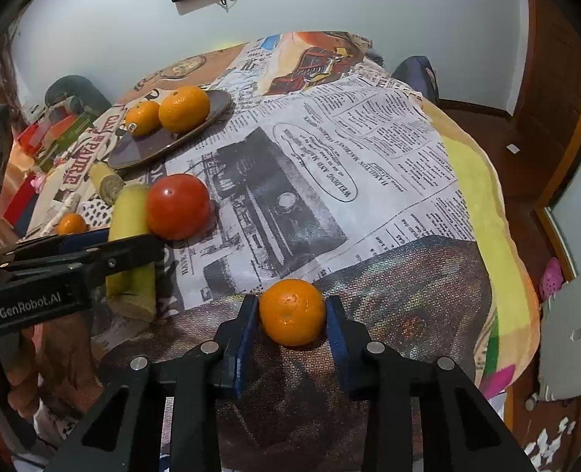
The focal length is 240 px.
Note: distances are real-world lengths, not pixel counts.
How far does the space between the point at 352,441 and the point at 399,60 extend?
1638 mm

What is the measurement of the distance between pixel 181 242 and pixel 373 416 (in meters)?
0.159

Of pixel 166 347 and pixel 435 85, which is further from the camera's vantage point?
pixel 435 85

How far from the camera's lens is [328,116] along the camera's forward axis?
22.6cm

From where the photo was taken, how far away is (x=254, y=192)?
176 millimetres

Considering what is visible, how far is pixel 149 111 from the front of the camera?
270mm

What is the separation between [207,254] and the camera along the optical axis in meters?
0.152

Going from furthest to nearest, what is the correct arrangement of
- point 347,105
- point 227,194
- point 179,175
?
point 347,105, point 227,194, point 179,175

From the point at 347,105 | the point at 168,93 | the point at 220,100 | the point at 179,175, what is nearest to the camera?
the point at 179,175

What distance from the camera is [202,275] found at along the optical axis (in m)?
0.143

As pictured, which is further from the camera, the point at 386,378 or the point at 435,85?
the point at 435,85

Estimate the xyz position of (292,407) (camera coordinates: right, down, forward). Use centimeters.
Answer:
(0.1, 8.3, 9.4)

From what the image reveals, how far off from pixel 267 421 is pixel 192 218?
0.431 feet

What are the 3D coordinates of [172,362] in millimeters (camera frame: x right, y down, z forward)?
(-42, 45, 68)

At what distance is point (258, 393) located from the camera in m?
0.098

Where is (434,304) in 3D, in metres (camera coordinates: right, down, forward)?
(0.077, 0.036, 0.107)

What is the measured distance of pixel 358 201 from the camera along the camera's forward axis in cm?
15.4

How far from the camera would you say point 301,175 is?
17.8 cm

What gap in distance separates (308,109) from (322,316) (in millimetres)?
217

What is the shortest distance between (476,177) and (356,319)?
0.645 ft

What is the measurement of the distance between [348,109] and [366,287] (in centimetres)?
19.7

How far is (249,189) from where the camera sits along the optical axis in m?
0.180

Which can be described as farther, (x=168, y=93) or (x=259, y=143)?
(x=168, y=93)
